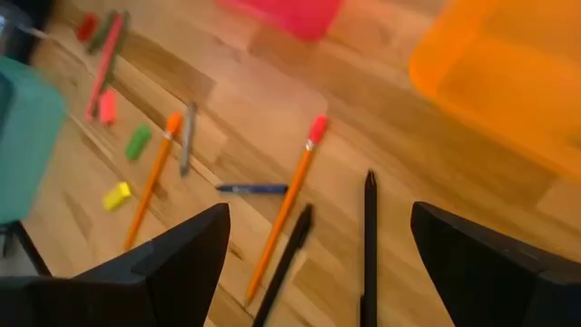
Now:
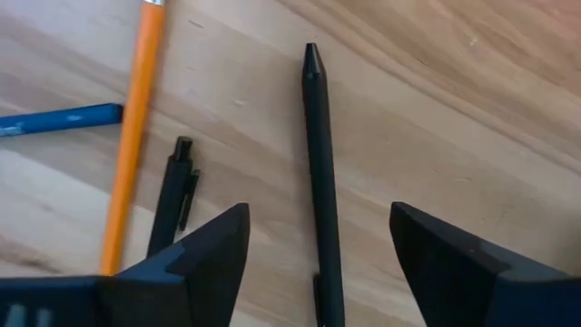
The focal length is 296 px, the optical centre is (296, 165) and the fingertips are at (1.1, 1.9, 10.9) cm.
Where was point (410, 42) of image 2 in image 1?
[420, 172]
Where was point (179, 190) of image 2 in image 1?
[302, 228]
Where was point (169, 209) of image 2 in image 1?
[295, 236]
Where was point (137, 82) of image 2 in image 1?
[296, 179]
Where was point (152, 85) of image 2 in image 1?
[301, 180]
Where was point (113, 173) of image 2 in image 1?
[276, 215]
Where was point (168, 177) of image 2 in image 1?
[298, 221]
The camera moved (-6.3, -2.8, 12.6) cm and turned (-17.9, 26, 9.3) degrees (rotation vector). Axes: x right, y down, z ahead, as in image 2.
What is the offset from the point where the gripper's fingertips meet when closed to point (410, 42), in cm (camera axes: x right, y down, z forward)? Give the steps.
Match in image 1: (420, 172)
Lens distortion: small
Without the rotation = (420, 172) rotated by (17.9, -26, -9.3) degrees = (273, 70)
Parallax in x = 273 − 410 = -137 px
Pixels from centre = 273 − 296 = -23 px
Depth = (focal length × move right − pixels from centre × move ahead) ÷ parallax = (296 × (-6.3) − (-23) × 12.6) ÷ (-137) = (-1864.8 − (-289.8)) ÷ (-137) = -1575 ÷ (-137) = 11.5 cm
Right of the camera = (x − centre x) × depth ÷ focal length = (410 − 296) × 11.5 ÷ 296 = 4.4 cm
Down from the camera = (y − centre y) × depth ÷ focal length = (42 − 165) × 11.5 ÷ 296 = -4.8 cm
From the fingertips = (right, down, depth) − fingertips = (4.4, -4.8, 11.5) − (1.1, 1.9, 10.9) = (3.3, -6.7, 0.6) cm
Is that point where the fingertips would close? no
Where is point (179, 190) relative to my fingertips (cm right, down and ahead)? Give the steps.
Match in image 1: (302, 228)
Lens distortion: small
Without the rotation = (302, 228) rotated by (17.9, -26, -9.3) degrees = (163, 145)
Parallax in y = 145 − 190 = -45 px
Pixels from centre = 145 − 165 = -20 px
Depth = (focal length × move down − pixels from centre × move ahead) ÷ parallax = (296 × (-2.8) − (-20) × 12.6) ÷ (-45) = (-828.8 − (-252)) ÷ (-45) = -576.8 ÷ (-45) = 12.8 cm
Right of the camera = (x − centre x) × depth ÷ focal length = (179 − 296) × 12.8 ÷ 296 = -5.1 cm
Down from the camera = (y − centre y) × depth ÷ focal length = (190 − 165) × 12.8 ÷ 296 = 1.1 cm
From the fingertips = (right, down, depth) − fingertips = (-5.1, 1.1, 12.8) − (1.1, 1.9, 10.9) = (-6.2, -0.8, 1.9) cm
Is that point where the fingertips would close? no
